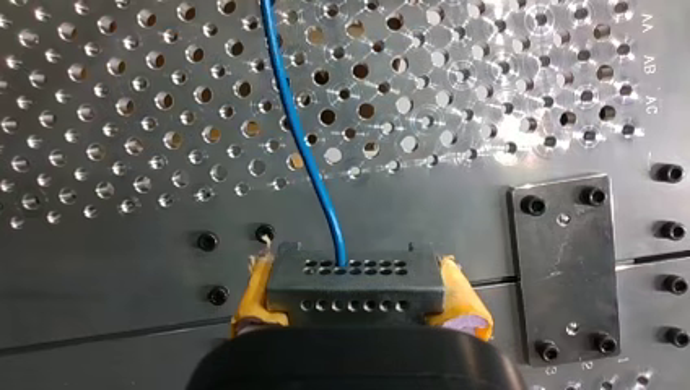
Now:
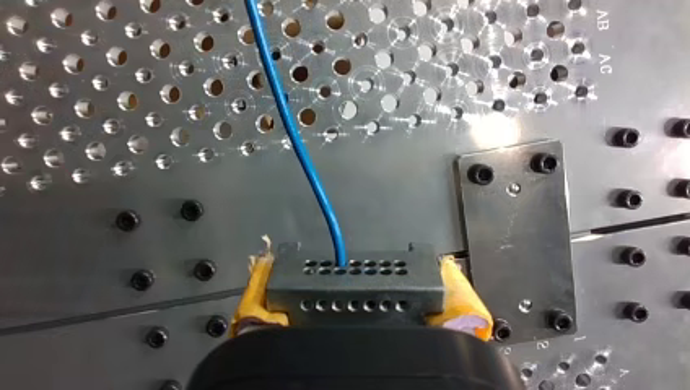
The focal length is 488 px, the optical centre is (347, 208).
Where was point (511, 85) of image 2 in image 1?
[562, 123]
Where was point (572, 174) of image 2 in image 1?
[618, 207]
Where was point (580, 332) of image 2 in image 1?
[623, 354]
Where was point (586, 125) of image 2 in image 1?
[633, 161]
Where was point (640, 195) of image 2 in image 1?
[683, 227]
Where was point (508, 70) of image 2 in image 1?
[560, 109]
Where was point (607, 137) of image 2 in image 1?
[652, 172]
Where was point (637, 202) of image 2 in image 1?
[680, 233]
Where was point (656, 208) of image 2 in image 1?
out of view
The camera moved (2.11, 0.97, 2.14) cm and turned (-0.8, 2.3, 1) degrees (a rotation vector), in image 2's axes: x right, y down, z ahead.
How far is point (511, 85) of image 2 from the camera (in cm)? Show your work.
In image 1: (562, 123)
Lens distortion: small
With the camera's turn undone = (562, 123) rotated by (0.8, -2.3, -1) degrees = (538, 114)
Parallax in y = 114 - 85 = 29 px
Pixels from centre = 114 - 208 = -94 px
Depth = (focal length · move down - pixels from centre · move ahead) / parallax = (488 · 0.97 - (-94) · 2.14) / 29 = (473.36 - (-201.16)) / 29 = 674.52 / 29 = 23.3 cm
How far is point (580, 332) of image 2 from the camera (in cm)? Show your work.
In image 1: (623, 354)
Lens distortion: small
With the camera's turn undone = (623, 354) rotated by (0.8, -2.3, -1) degrees = (599, 339)
Parallax in x = 599 - 580 = 19 px
Pixels from centre = 599 - 347 = 252 px
Depth = (focal length · move right - pixels from centre · move ahead) / parallax = (488 · 2.11 - 252 · 2.14) / 19 = (1029.68 - 539.28) / 19 = 490.4 / 19 = 25.8 cm
